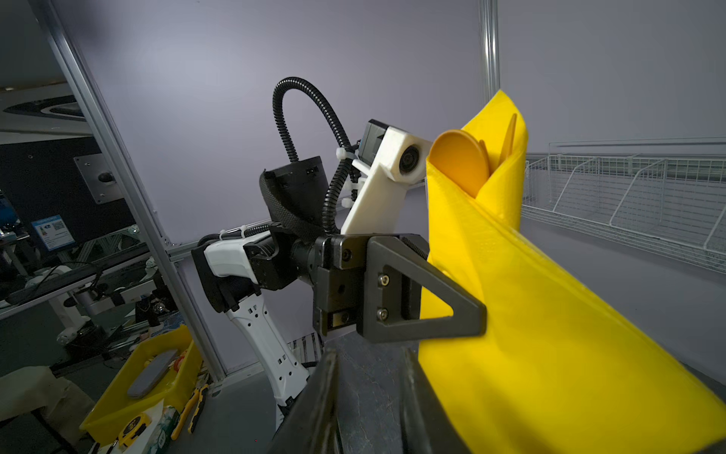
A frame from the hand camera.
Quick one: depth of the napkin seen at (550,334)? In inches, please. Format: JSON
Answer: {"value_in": 3.9}
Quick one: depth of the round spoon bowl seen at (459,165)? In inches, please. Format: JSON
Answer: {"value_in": 5.5}
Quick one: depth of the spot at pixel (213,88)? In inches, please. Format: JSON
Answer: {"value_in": 23.9}
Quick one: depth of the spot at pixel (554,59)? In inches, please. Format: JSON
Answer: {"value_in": 25.1}
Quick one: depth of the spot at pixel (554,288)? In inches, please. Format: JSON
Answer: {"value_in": 3.8}
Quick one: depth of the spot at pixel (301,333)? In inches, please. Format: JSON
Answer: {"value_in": 33.0}
